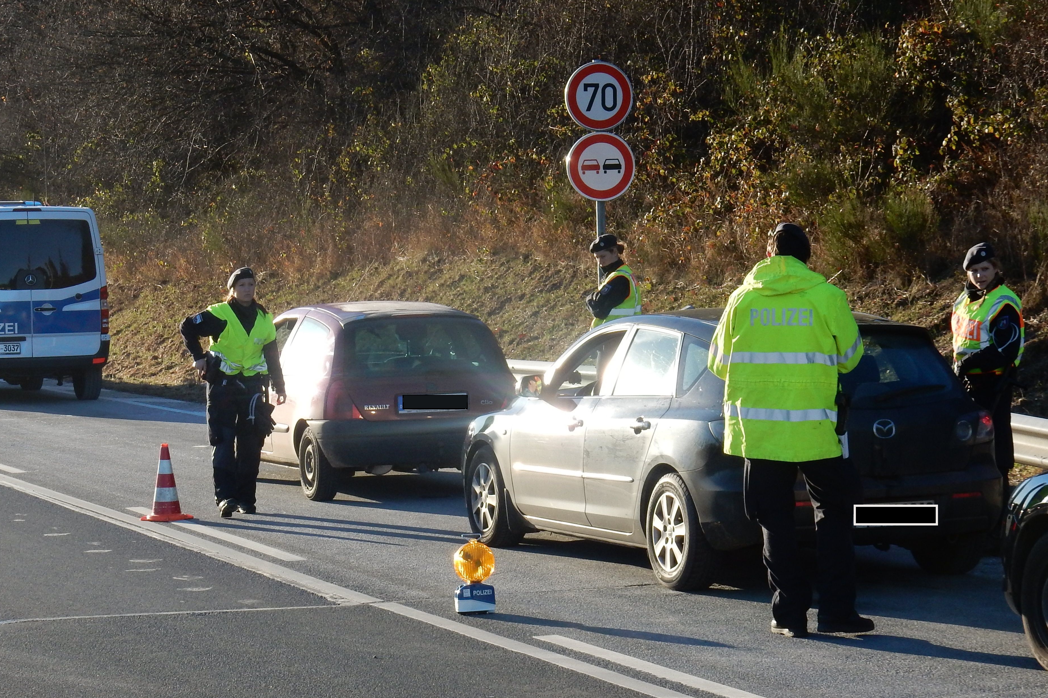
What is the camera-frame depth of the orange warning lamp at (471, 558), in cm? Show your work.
Opposite edges: (472, 533), (472, 583)
Physical size across the line of sight ≈ 23.3 cm
Size in the image = 583 − 533 = 50 px
Focal length ≈ 2860 px
Distance = focal length × physical size ÷ size in the image = 2860 × 23.3 ÷ 50 = 1332.8 cm
